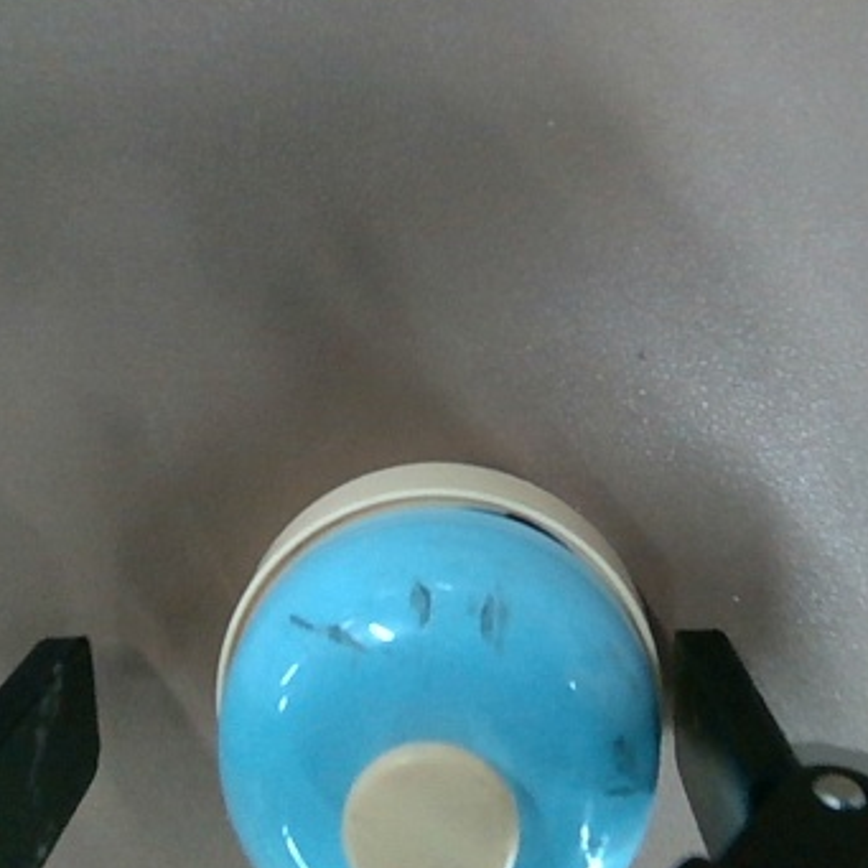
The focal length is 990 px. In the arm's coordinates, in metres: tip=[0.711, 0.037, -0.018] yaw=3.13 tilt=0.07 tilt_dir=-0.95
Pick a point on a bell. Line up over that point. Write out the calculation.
Bell: pixel (439, 698)
Going straight down, the gripper lands at: (384, 650)
Error right in the image: about 0.012 m
Error up in the image: about 0.016 m (as if seen from straight overhead; perspective puts the point's pixel below the landing spot)
Image right, in the arm's axes = (cos(yaw), sin(yaw)) = (cos(3.13), sin(3.13)) = (-1.000, 0.012)
Image up, in the arm's axes = (-sin(yaw), cos(yaw)) = (-0.012, -1.000)
Move = error right * image right + error up * image up = 0.012 * (-1.000, 0.012) + 0.016 * (-0.012, -1.000) = (-0.012, -0.016) m
Target = tip + move = (0.711, 0.037) + (-0.012, -0.016) = (0.699, 0.021) m
Length of the move = sqrt((-0.012)^2 + (-0.016)^2) = 0.02000 m
Lined up already (within 0.02 m)? 0.02000 >= 0.02, so no
